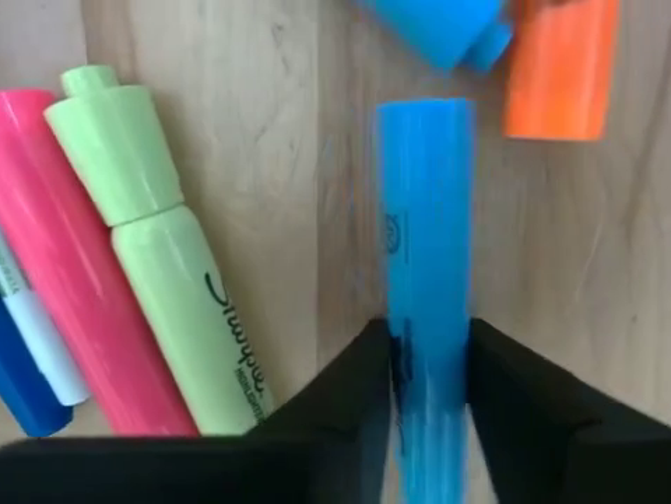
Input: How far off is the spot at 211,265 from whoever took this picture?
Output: Estimated at 9.9 cm.
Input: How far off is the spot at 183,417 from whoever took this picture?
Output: Estimated at 10.5 cm.
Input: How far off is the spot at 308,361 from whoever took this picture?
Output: Estimated at 11.2 cm.
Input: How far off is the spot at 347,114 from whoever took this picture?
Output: Estimated at 9.5 cm.
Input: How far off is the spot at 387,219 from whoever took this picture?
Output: Estimated at 8.7 cm.
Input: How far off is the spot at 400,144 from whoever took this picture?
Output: Estimated at 7.9 cm.
